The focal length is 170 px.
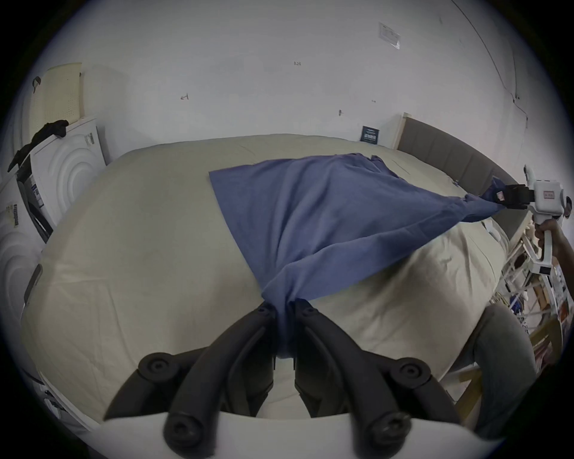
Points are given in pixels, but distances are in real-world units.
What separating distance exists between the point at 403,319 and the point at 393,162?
836 mm

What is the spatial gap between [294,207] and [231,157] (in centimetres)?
36.4

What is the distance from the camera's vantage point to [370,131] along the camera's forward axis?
108.1 cm

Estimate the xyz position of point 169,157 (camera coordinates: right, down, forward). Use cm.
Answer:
(-48.5, -30.2, 54.8)

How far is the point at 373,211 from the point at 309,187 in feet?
0.50

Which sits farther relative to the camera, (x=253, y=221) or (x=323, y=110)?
(x=323, y=110)

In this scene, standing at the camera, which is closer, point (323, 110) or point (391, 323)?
point (391, 323)

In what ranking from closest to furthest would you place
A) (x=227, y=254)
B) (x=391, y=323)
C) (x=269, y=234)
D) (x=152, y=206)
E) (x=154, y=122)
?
(x=391, y=323)
(x=227, y=254)
(x=269, y=234)
(x=152, y=206)
(x=154, y=122)

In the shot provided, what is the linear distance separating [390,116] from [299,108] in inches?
30.91

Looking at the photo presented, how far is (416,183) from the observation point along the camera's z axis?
0.58 metres

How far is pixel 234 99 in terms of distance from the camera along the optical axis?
752 millimetres

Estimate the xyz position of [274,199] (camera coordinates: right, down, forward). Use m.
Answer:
(-0.026, -0.063, 0.343)

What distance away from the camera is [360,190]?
0.36 metres

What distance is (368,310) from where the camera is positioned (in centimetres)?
18.3

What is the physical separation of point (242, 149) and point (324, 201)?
46.0 cm

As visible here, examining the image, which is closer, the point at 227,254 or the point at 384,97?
the point at 227,254

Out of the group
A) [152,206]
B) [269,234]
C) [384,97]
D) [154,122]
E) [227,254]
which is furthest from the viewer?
[384,97]

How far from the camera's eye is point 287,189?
0.36m

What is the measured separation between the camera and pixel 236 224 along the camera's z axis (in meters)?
0.29

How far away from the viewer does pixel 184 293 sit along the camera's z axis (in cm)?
18.8

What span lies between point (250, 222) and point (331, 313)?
198 millimetres

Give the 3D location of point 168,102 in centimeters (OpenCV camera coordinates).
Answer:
(-68.7, -73.7, 62.8)

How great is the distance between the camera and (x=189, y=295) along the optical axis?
0.19 meters
